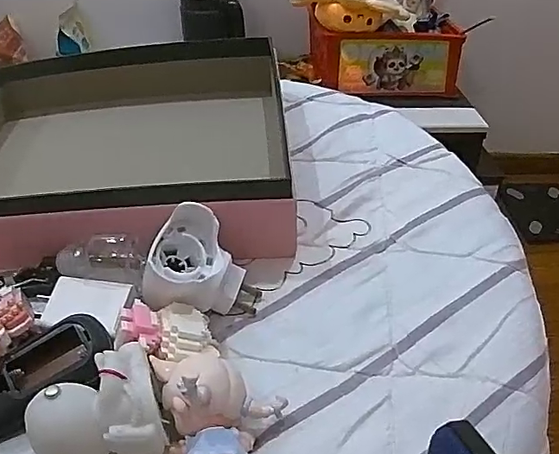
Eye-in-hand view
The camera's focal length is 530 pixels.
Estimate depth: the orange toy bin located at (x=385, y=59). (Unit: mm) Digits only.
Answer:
1113
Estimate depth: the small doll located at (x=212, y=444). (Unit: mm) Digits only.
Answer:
222
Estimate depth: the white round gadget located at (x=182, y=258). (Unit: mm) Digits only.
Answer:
311
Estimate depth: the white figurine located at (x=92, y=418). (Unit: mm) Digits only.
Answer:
217
